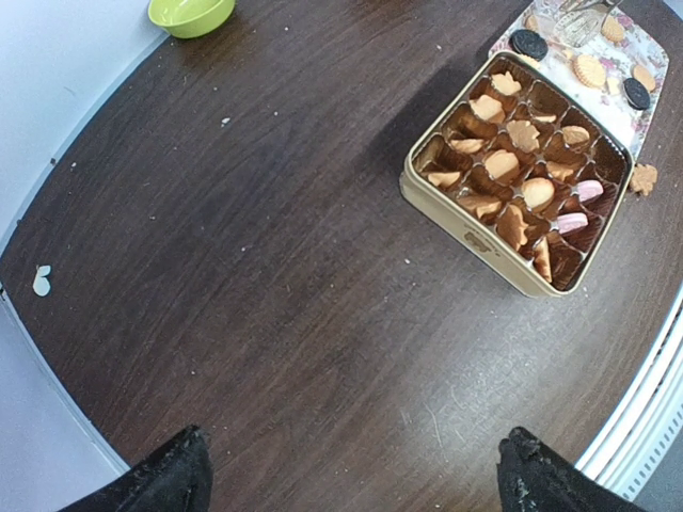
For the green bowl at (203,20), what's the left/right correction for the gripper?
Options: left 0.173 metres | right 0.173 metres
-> left 0.173 metres
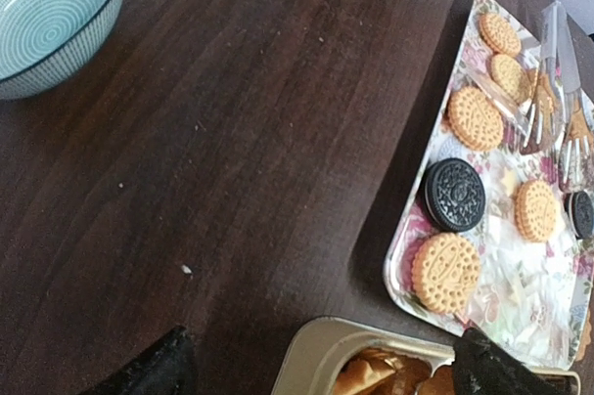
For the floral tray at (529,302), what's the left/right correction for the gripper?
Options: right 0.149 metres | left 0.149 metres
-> right 0.149 metres
